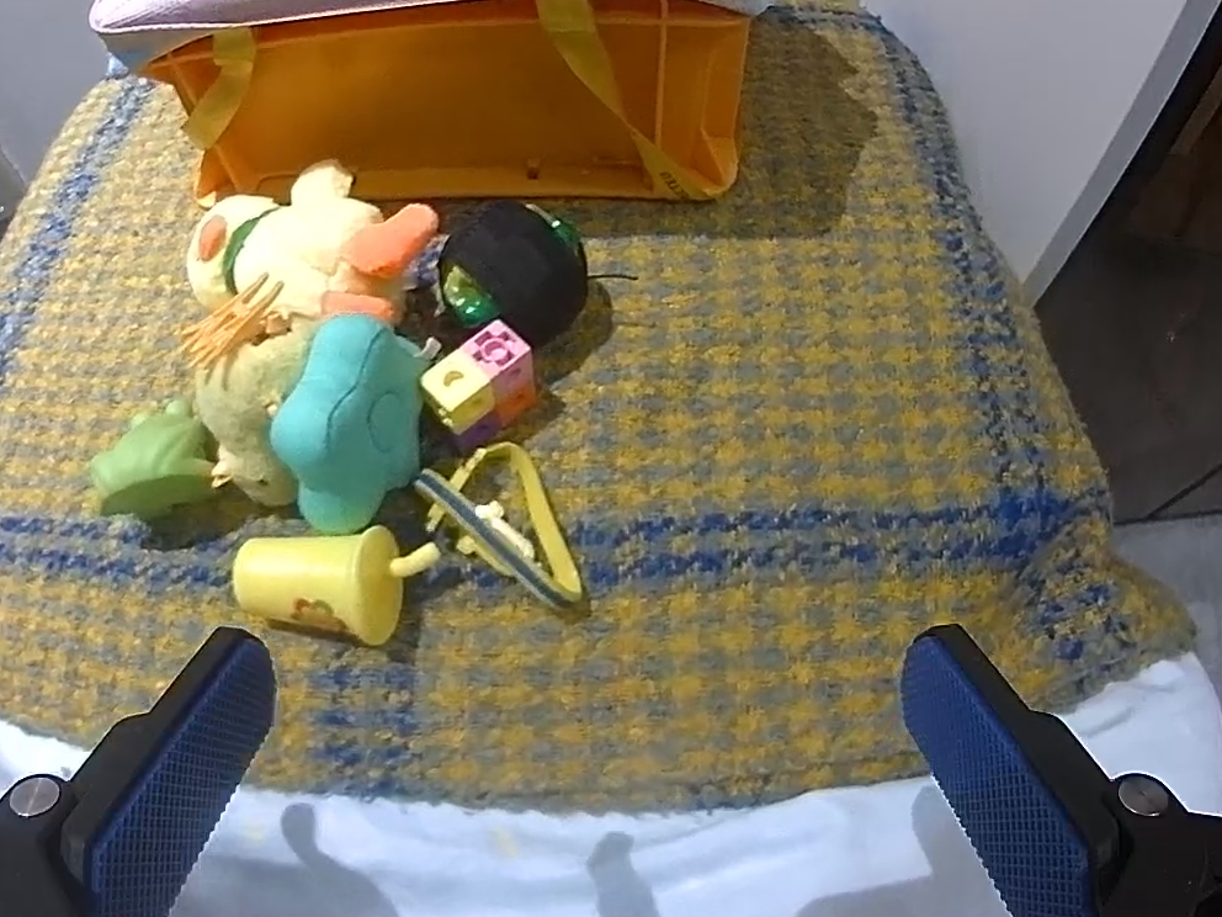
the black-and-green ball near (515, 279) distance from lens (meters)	0.282
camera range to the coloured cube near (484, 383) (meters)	0.274
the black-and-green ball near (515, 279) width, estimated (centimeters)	5.9
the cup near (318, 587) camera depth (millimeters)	240
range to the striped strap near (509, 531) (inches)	11.0
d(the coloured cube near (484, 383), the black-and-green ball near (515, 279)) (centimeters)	4.2
